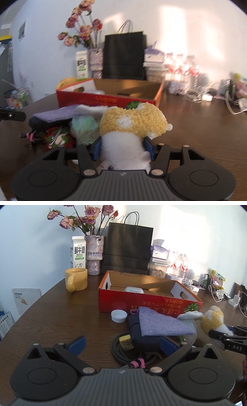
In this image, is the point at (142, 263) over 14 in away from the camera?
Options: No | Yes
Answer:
Yes
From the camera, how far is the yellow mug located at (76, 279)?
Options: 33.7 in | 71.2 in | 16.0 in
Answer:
16.0 in
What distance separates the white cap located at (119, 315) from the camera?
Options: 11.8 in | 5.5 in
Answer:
11.8 in
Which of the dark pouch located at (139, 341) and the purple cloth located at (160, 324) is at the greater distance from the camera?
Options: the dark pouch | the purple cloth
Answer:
the purple cloth
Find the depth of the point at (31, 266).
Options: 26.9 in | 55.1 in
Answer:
26.9 in
